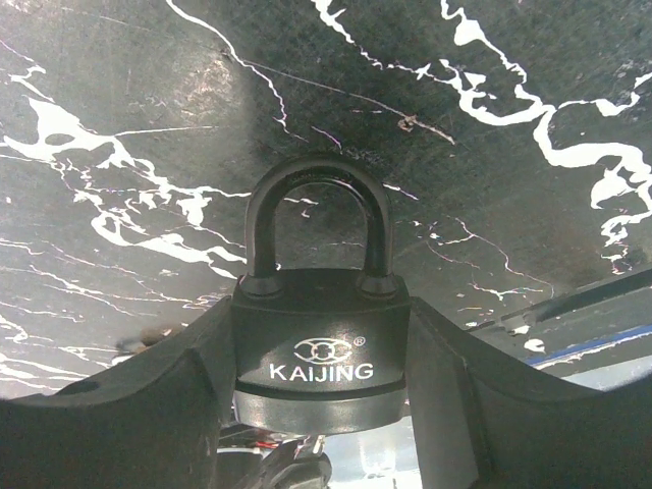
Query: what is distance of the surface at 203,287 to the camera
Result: Roughly 222 millimetres
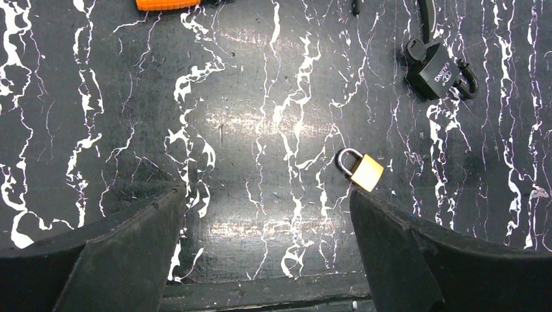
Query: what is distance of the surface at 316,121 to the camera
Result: Roughly 330 millimetres
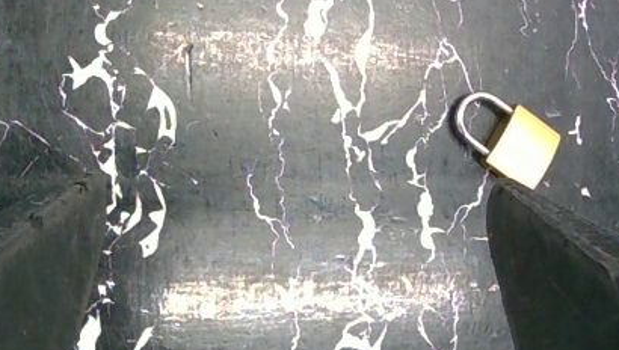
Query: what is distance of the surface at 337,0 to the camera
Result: Roughly 323 millimetres
